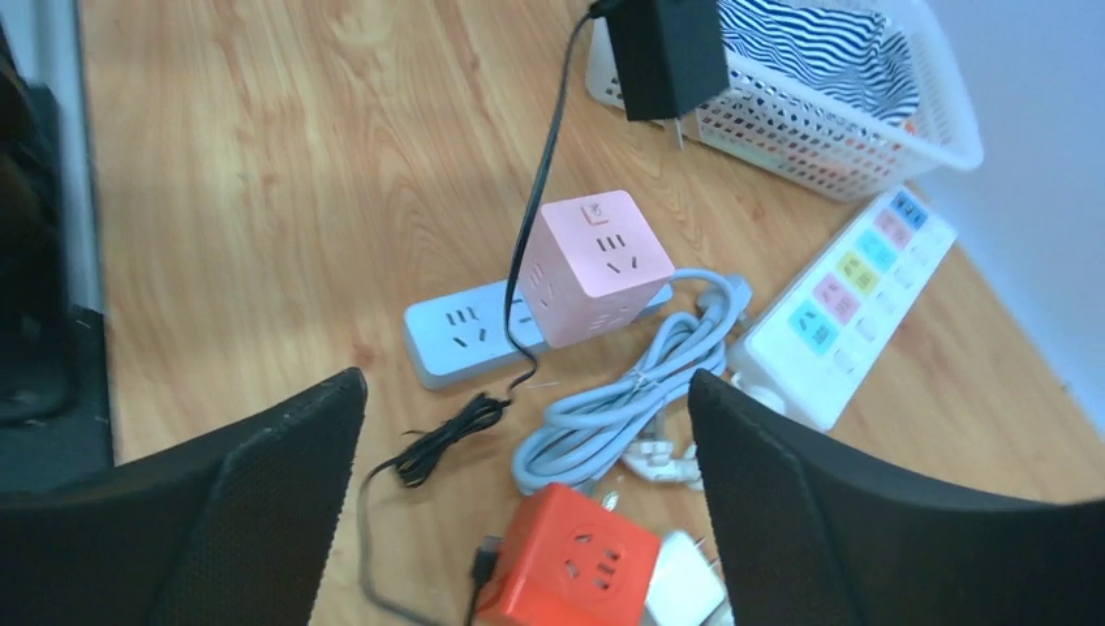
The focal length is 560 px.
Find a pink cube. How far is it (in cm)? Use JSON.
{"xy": [596, 264], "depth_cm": 28.5}
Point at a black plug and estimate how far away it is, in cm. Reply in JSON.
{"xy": [665, 31], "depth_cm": 18.5}
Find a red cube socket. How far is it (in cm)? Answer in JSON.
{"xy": [577, 553], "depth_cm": 24.0}
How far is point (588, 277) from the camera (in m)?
0.28
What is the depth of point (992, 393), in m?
0.47
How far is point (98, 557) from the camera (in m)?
0.06
